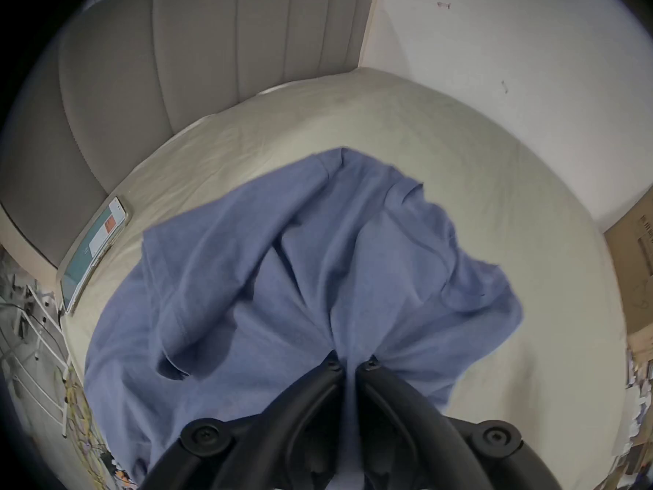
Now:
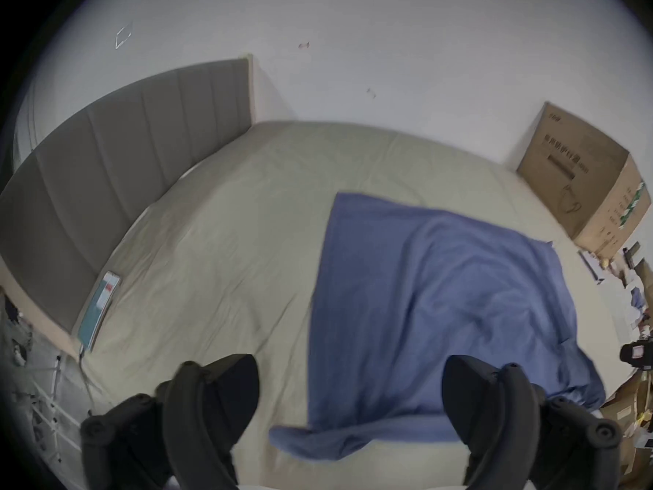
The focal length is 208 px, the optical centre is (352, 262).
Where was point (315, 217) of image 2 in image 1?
[467, 223]
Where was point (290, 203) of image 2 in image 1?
[431, 184]
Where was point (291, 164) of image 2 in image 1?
[421, 127]
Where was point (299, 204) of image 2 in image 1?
[444, 191]
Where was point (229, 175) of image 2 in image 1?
[335, 109]
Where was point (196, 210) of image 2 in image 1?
[278, 139]
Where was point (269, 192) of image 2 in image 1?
[398, 153]
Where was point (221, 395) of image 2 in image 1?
on the gripper
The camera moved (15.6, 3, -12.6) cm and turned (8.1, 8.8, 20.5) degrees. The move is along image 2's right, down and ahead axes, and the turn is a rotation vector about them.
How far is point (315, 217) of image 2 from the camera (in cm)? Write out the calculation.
In image 1: (467, 223)
Lens distortion: too large to triangulate
Depth by eye ≈ 38.5 cm
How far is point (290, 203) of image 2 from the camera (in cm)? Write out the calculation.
In image 1: (431, 184)
Lens distortion: too large to triangulate
Depth by eye ≈ 40.5 cm
